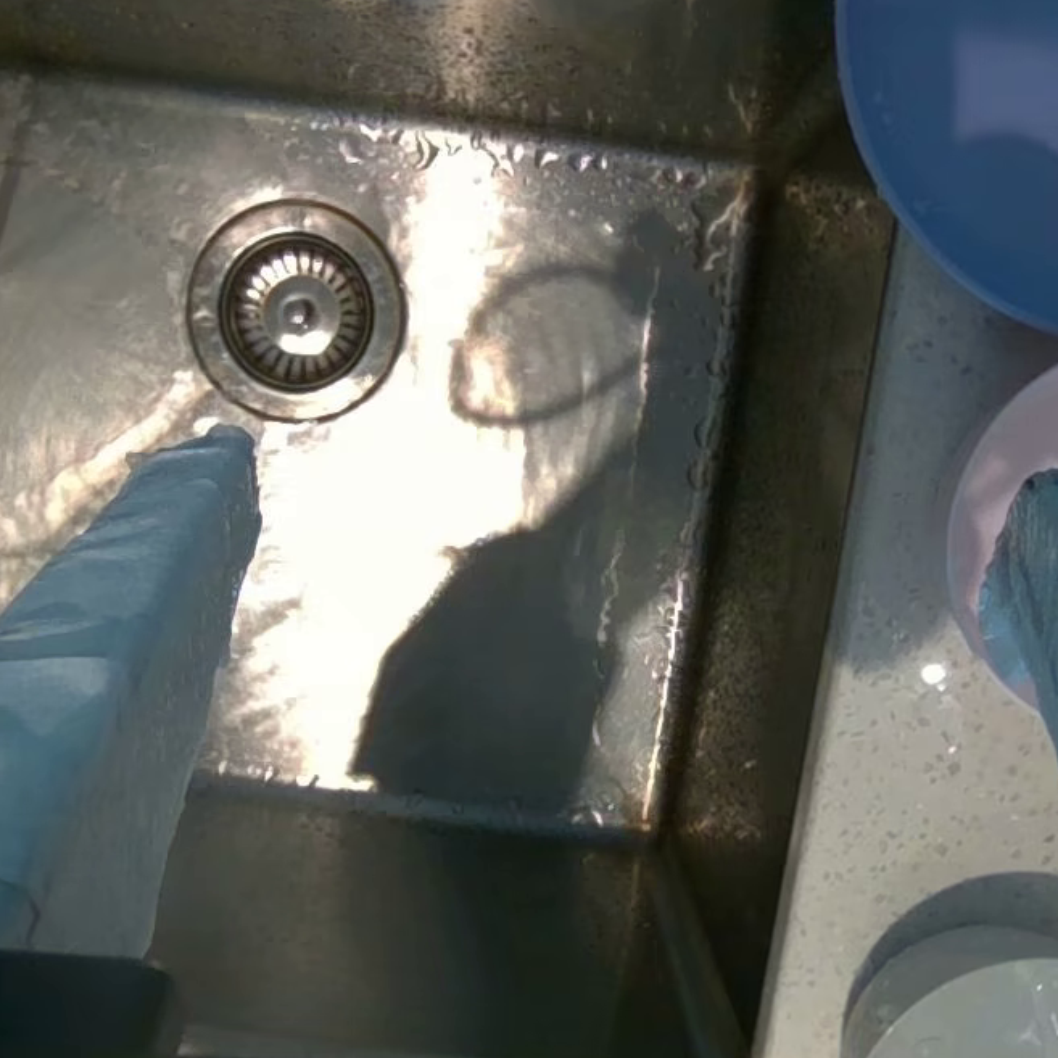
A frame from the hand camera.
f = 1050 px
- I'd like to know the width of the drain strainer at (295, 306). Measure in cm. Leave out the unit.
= 11.4
